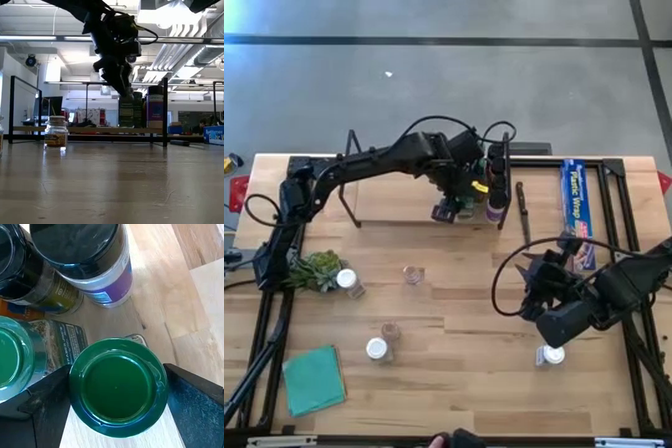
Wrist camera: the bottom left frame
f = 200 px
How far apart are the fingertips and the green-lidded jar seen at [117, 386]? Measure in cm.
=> 2.4cm.
